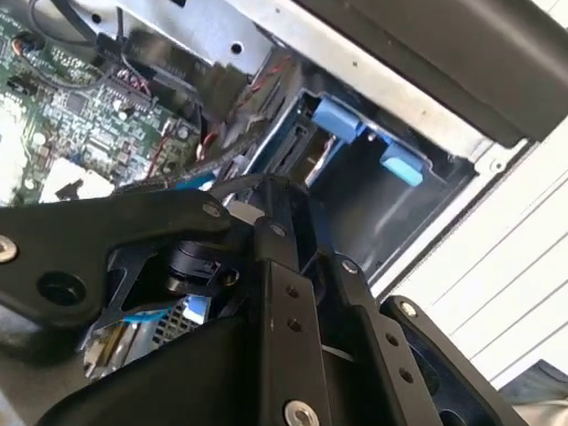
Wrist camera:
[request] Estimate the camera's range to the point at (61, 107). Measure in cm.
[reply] 29.7cm
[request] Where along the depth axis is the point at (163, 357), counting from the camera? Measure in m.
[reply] 0.074m
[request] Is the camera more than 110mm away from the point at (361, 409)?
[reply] No
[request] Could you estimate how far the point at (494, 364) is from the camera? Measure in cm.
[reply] 42.3cm
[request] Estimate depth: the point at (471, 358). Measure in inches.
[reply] 16.4in
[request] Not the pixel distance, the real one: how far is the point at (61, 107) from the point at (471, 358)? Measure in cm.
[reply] 41.3cm
